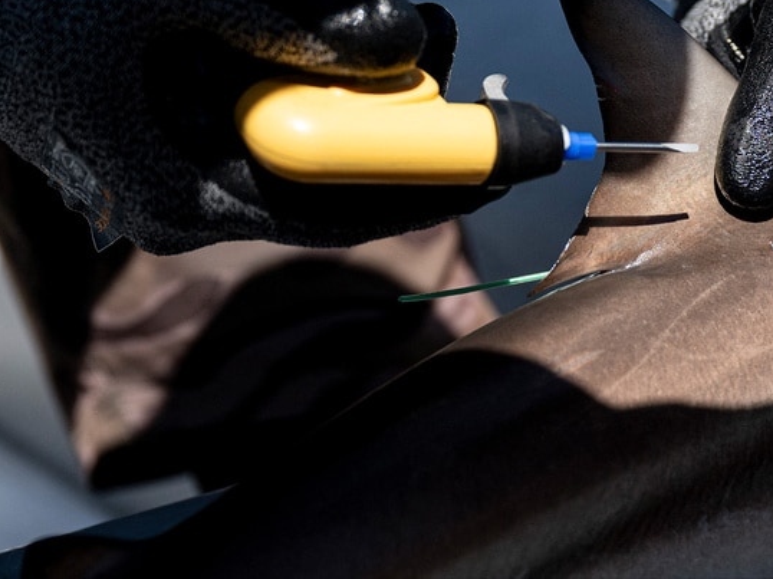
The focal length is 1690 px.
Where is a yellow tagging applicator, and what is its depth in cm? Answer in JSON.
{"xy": [404, 134], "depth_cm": 44.8}
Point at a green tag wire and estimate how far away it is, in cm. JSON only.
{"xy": [474, 288], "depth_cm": 54.3}
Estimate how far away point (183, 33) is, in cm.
46.1
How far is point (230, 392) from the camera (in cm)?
73.9
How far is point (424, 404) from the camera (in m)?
0.49
